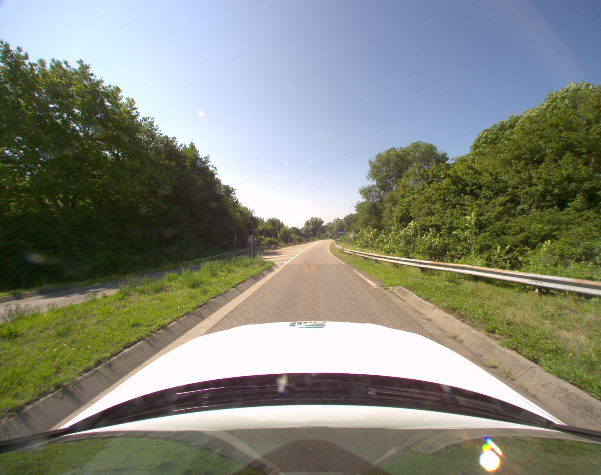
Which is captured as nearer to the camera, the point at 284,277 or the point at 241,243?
the point at 284,277

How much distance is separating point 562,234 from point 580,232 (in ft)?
1.68

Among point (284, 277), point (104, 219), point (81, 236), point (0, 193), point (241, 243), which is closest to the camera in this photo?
point (284, 277)

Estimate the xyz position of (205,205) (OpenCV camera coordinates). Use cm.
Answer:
(-1168, -361, 2650)

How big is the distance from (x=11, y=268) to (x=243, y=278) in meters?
12.2

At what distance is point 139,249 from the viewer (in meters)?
19.4

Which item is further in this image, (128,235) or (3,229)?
(128,235)

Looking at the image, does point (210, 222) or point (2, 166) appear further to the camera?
point (210, 222)

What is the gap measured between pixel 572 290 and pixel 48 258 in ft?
71.9

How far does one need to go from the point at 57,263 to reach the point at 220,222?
16241mm

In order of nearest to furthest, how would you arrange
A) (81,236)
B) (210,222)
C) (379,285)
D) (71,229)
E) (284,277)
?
(379,285), (284,277), (71,229), (81,236), (210,222)

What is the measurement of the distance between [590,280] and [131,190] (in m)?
23.6

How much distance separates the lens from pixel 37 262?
11.3 metres

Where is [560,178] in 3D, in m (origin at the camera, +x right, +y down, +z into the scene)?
(11.53, -2.57, 10.15)

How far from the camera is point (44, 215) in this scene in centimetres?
1239

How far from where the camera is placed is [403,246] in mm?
15583

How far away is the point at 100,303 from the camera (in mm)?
4723

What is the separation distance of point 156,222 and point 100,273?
24.0 feet

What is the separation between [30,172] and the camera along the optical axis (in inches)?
512

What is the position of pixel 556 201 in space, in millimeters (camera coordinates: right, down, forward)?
(12844, -1758, 11462)

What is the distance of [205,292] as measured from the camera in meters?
5.61

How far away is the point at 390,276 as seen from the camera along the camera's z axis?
27.0 feet

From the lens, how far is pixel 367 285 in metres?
7.14
